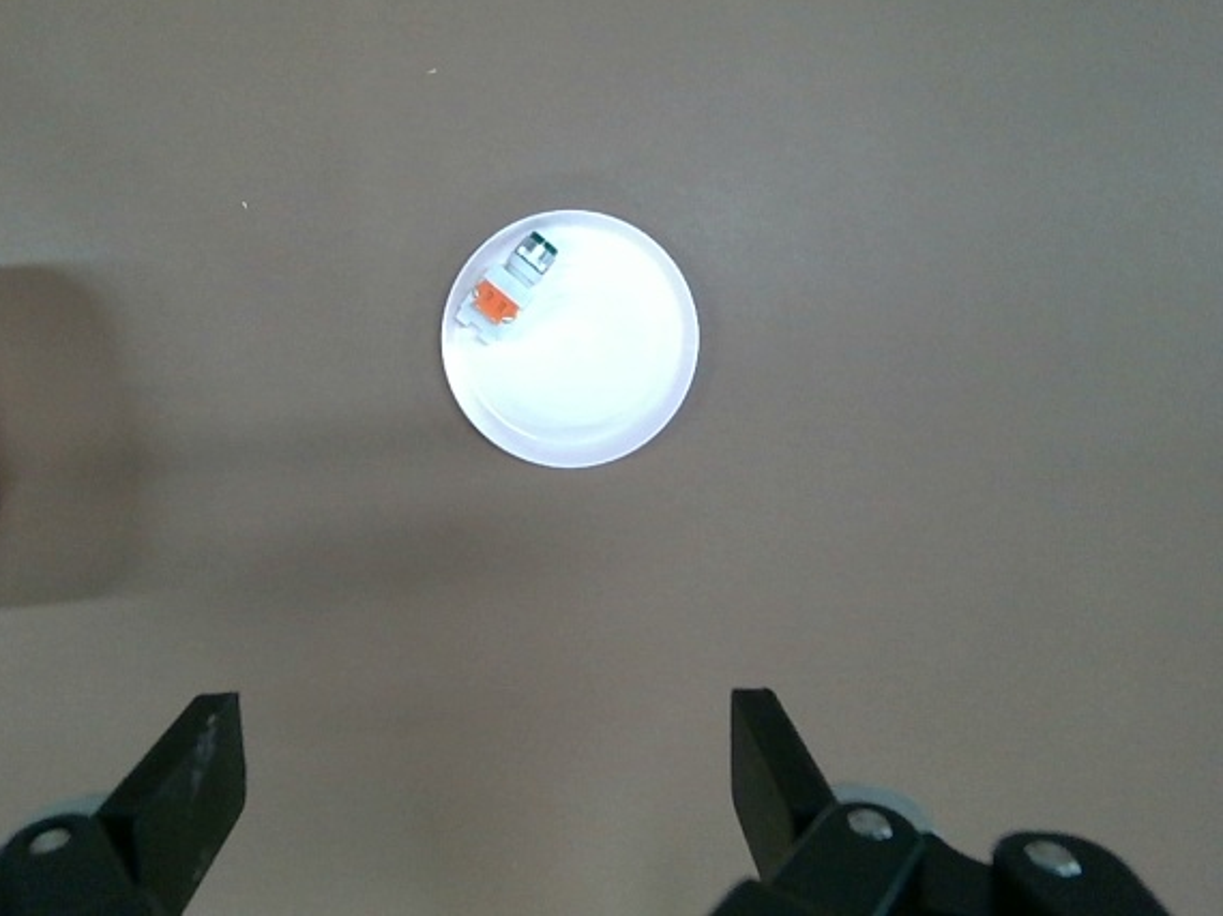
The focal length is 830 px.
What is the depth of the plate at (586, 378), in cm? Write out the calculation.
Actual size ≈ 18.4 cm
Edge pixels: (570, 211), (570, 466)
Size in the image = 466 − 211 = 255 px
Distance = focal length × actual size / size in the image = 830 × 18.4 / 255 = 59.9 cm
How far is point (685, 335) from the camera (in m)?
0.60
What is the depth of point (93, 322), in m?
0.62
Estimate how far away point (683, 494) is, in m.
0.62
